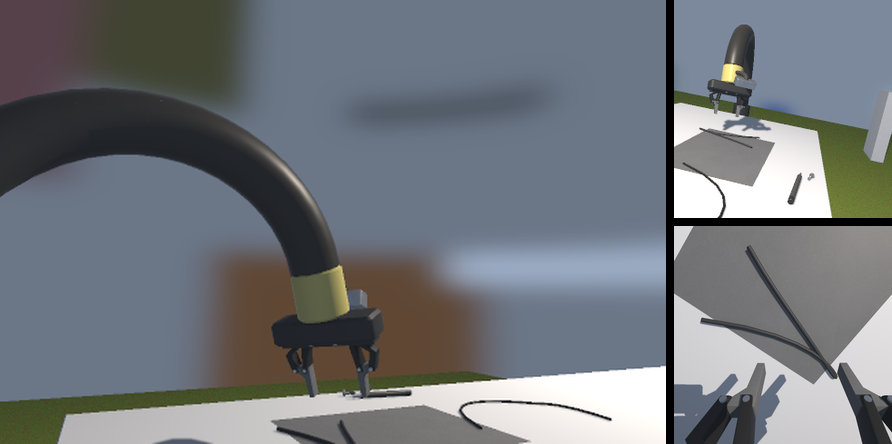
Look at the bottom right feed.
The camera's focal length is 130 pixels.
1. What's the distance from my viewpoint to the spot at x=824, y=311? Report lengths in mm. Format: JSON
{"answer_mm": 173}
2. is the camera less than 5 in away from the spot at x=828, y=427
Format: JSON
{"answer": false}
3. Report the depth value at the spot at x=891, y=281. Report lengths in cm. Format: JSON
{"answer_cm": 16.7}
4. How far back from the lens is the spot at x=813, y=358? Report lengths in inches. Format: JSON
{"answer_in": 7.4}
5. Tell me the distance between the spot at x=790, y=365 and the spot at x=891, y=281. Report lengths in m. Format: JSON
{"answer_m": 0.180}
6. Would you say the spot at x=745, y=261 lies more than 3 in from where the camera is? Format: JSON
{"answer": true}
